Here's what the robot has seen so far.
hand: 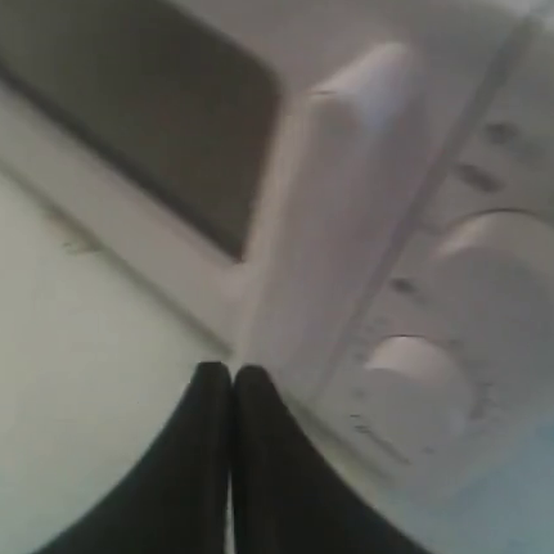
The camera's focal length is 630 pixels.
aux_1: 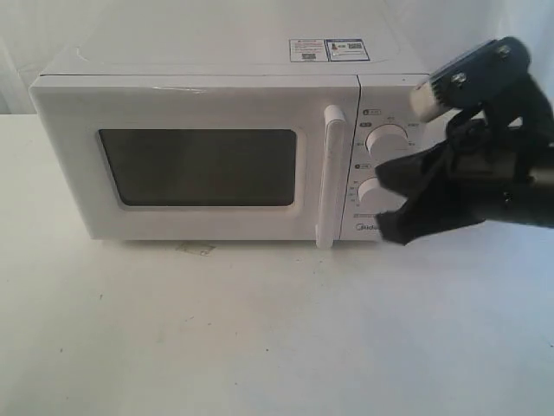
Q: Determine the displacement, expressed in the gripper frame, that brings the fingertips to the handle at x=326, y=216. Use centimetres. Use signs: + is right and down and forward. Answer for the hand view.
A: 2.8, -1.4, 8.7
